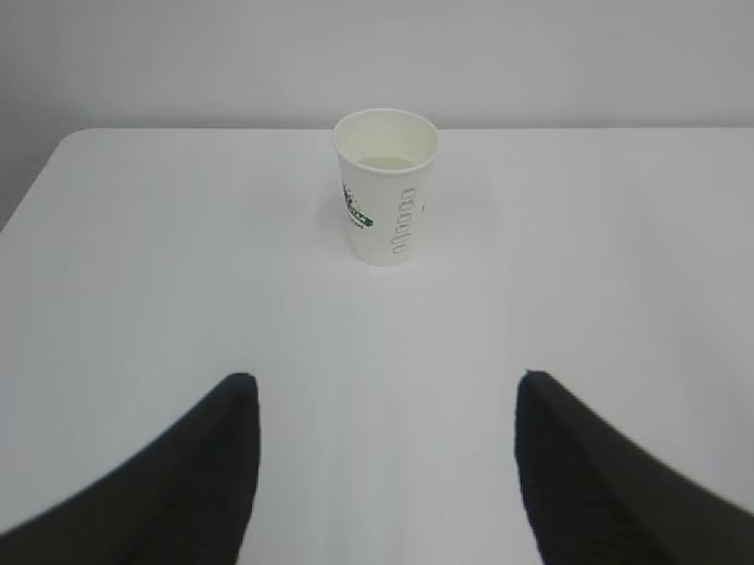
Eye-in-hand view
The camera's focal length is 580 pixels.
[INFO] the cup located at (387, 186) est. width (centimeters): 6.9
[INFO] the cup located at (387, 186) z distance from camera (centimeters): 43.4
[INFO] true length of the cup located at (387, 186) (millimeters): 129
